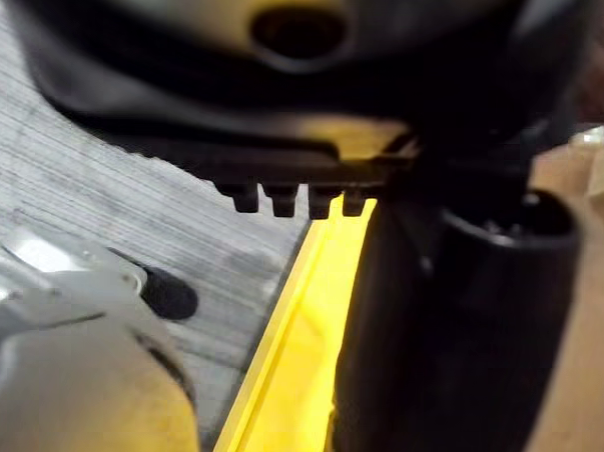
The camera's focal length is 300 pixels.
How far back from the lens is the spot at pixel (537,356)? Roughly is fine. 0.05 m.
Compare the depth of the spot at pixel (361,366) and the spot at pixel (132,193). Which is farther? The spot at pixel (132,193).
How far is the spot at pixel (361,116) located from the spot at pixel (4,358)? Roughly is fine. 0.10 m.
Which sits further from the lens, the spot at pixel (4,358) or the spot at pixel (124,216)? The spot at pixel (124,216).
